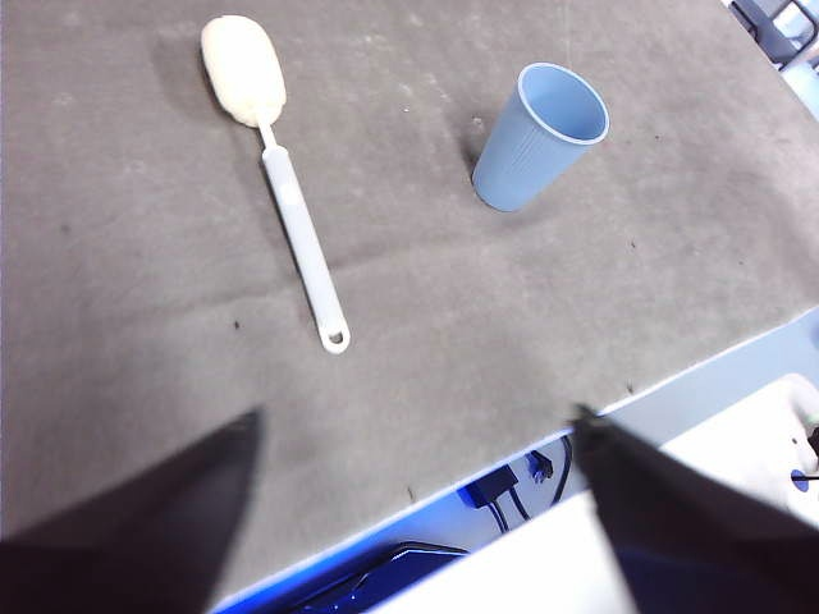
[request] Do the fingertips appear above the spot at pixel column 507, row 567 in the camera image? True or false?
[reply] True
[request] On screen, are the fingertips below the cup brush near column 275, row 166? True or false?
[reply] True
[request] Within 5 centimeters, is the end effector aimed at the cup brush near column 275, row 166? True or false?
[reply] False
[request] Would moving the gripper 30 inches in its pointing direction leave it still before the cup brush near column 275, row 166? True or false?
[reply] False
